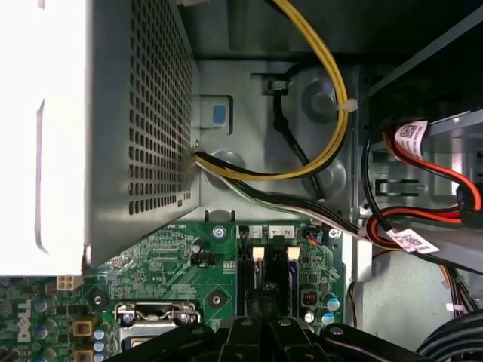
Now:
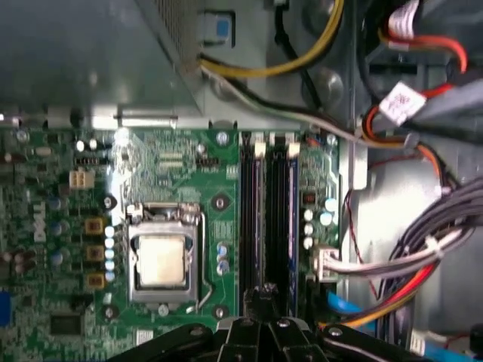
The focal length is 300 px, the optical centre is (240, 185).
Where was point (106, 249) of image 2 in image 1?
[95, 353]
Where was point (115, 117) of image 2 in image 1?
hidden
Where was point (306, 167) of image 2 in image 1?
[306, 261]
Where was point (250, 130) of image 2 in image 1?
[248, 224]
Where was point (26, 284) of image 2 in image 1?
out of view
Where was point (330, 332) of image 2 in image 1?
on the gripper
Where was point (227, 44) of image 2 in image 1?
[224, 130]
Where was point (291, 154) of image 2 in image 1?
[290, 258]
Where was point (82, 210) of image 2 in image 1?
[70, 308]
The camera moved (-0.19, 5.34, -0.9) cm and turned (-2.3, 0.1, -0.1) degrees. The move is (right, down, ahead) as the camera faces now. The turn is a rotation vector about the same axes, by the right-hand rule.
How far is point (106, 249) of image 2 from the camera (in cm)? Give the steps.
In image 1: (95, 353)
Lens distortion: small
Without the rotation = (95, 353) rotated by (2.3, -0.1, 0.1) degrees = (97, 337)
Shift in y = 337 - 249 = 88 px
Pixels from centre = 337 - 185 = 152 px
Depth = (focal length * move down - pixels from centre * move ahead) / shift = (300 * 5.34 - 152 * (-0.9)) / 88 = (1602 - (-136.8)) / 88 = 1738.8 / 88 = 19.8 cm
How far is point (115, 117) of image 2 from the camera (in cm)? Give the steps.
In image 1: hidden, so can't triangulate
Estimated depth ≈ 20.4 cm
